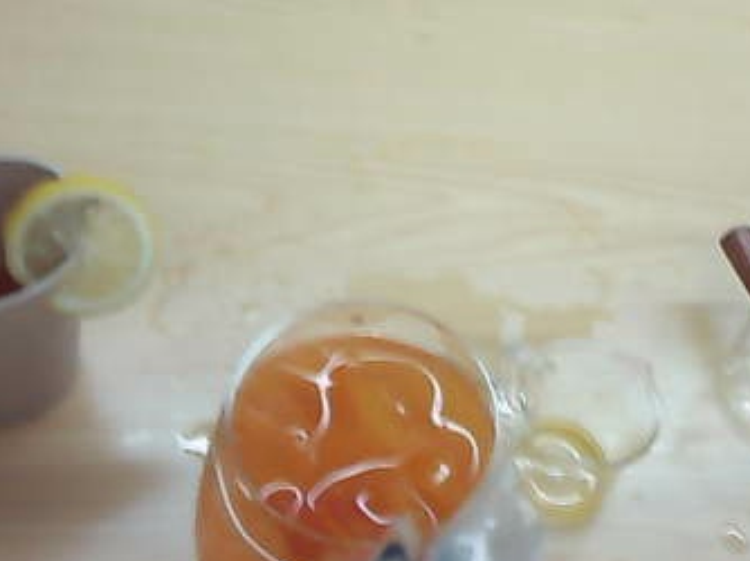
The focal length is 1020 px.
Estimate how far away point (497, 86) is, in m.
0.635
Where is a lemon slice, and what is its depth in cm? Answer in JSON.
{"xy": [81, 216], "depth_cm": 37.6}
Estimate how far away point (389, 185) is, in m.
0.558
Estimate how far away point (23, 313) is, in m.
0.365
